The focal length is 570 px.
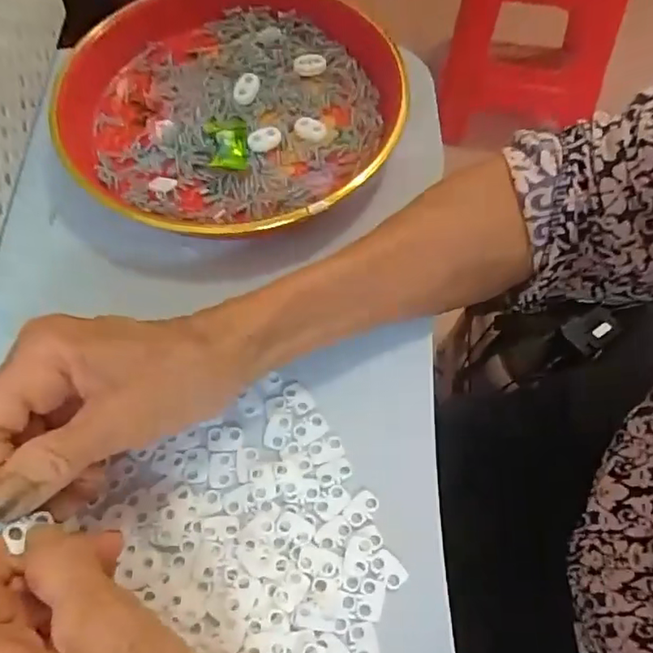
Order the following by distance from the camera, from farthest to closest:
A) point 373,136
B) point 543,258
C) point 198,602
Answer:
point 373,136
point 543,258
point 198,602

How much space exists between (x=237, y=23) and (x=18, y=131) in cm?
17.4

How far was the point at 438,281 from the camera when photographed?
29.4 cm

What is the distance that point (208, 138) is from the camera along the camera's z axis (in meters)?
0.387

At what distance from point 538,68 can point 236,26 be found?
3.529 feet

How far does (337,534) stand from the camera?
262 mm

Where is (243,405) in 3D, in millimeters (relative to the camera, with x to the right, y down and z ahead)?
(-44, 44, 299)

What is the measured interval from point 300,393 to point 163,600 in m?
0.121

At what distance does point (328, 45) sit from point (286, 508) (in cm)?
33.0

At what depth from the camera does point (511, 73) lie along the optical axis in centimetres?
131.1

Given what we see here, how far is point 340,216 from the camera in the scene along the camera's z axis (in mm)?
361

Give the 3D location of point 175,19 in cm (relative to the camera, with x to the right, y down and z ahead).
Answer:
(-10.6, -21.3, 43.7)

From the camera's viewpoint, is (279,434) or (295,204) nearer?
(279,434)

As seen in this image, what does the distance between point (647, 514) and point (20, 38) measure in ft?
1.638

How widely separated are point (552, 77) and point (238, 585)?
137.1 cm

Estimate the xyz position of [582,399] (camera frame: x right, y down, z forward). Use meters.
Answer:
(0.230, 0.068, 0.496)

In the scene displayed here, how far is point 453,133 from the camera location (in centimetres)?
140.7

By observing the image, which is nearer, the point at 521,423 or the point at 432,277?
the point at 432,277

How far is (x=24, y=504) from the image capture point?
0.209 meters

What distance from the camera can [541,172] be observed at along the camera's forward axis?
29.9cm

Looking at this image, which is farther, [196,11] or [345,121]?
[196,11]

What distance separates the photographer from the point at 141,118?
16.09 inches

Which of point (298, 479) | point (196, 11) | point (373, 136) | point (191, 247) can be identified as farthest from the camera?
point (196, 11)
